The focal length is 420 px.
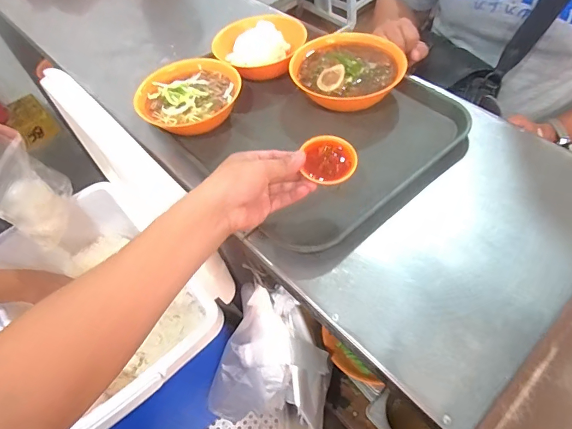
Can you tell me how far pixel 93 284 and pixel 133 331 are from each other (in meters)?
0.051

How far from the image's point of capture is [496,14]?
0.687m

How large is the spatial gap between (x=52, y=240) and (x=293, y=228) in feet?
1.820

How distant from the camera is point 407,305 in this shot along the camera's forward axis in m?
0.454

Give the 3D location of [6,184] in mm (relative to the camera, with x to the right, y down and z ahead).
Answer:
(-464, -51, 742)

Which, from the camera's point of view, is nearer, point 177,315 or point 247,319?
point 247,319

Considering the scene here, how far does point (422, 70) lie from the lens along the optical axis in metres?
0.809

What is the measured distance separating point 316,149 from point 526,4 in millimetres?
478

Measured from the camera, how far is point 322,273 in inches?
19.15

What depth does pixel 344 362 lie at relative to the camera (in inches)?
27.65

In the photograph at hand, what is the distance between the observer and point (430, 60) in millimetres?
790

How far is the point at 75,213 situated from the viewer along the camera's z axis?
2.761 ft

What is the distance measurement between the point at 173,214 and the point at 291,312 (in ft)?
0.918

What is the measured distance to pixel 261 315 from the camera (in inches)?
24.63

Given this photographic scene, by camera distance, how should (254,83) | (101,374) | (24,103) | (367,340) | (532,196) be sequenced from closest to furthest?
(101,374) < (367,340) < (532,196) < (254,83) < (24,103)

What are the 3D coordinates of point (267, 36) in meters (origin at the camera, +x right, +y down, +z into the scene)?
(-0.030, -0.293, 0.694)

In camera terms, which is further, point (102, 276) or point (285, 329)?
point (285, 329)

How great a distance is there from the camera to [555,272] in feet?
1.439

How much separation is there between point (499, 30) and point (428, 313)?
0.540 meters

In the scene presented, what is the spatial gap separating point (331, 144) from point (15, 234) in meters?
0.711

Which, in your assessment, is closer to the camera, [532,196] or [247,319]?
[532,196]

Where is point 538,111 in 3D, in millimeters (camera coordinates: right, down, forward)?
(507, -208, 795)

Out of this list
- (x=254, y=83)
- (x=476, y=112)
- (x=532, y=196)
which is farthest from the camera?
(x=254, y=83)
